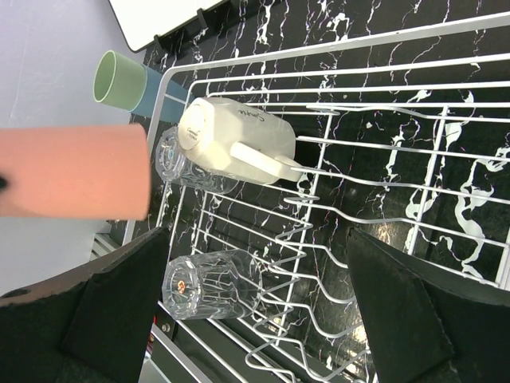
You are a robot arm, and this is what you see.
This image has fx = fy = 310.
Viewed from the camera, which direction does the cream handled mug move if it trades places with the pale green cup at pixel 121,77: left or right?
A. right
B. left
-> B
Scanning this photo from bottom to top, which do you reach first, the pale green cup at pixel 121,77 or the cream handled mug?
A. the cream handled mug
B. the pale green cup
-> A
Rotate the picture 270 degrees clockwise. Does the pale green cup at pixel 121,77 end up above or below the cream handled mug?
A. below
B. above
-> A
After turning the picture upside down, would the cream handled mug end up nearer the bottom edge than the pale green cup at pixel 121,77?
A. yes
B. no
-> B
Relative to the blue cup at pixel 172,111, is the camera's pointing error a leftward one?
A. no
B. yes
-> A
